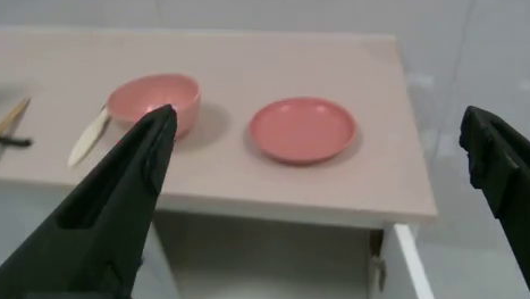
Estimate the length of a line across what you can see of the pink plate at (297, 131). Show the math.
Real size: about 16.5 cm
Opposite edges: (250, 131), (355, 131)
Size in the image = 355 - 250 = 105 px
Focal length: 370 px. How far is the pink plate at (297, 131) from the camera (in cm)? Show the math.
Distance = focal length * real size / size in the image = 370 * 16.5 / 105 = 58.1 cm
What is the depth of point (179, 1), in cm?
95.7
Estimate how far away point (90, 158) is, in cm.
57.3
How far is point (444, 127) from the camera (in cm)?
107.9
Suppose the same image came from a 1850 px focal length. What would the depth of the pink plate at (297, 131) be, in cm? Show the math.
Distance = focal length * real size / size in the image = 1850 * 16.5 / 105 = 290.7 cm
